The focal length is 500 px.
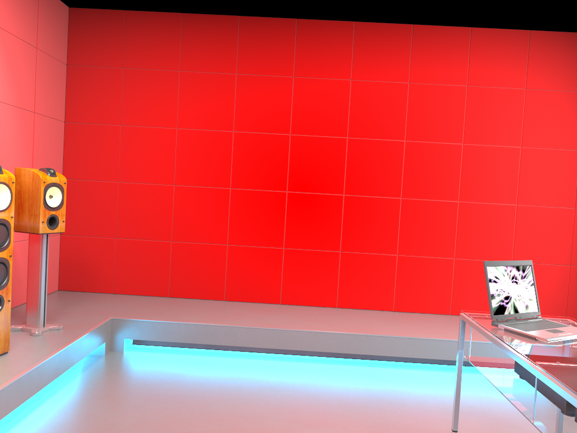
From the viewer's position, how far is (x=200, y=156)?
4.40 meters

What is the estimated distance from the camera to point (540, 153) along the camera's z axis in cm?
432

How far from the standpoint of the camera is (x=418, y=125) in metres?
4.33

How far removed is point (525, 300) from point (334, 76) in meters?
2.65

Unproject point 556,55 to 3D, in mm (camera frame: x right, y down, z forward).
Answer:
(2294, -1378, 4279)

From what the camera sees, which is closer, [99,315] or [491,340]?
[491,340]

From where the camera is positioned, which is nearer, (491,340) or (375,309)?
(491,340)

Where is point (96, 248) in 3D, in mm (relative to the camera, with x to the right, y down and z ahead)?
(-1711, 289, 4455)

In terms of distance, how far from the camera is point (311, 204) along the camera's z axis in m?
4.39

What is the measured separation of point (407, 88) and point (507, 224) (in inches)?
57.5

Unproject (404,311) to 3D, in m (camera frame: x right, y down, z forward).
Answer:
(1.03, 0.84, 4.41)

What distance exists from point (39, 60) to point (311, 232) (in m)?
2.60

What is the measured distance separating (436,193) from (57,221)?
3009mm

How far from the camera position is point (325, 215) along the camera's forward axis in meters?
4.39

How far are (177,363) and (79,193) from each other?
1.89 m

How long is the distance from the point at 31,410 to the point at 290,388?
1472 mm

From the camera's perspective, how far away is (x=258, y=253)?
442 cm

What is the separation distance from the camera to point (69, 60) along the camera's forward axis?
14.4ft

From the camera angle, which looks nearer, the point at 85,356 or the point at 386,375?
the point at 85,356

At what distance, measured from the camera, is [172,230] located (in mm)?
4432

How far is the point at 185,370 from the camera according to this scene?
337cm

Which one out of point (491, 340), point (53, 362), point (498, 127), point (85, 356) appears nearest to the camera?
point (491, 340)

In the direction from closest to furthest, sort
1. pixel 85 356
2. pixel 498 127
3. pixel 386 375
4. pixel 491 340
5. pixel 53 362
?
pixel 491 340 → pixel 53 362 → pixel 85 356 → pixel 386 375 → pixel 498 127
